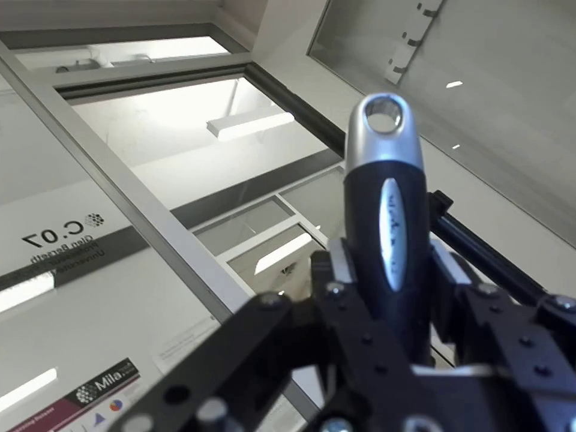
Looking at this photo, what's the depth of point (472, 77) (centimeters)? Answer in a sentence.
From where the picture was taken, point (472, 77) is about 153.2 centimeters away.
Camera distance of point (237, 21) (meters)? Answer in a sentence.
In camera coordinates, point (237, 21) has a depth of 2.001 meters.
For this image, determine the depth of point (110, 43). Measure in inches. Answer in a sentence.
Point (110, 43) appears at a camera distance of 72.3 inches.
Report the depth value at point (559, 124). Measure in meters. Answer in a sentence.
The range from the camera to point (559, 124) is 1.444 meters.
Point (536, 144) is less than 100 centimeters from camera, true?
no
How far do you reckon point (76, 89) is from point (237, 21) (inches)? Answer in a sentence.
Going straight from point (76, 89) to point (237, 21) covers 34.6 inches.
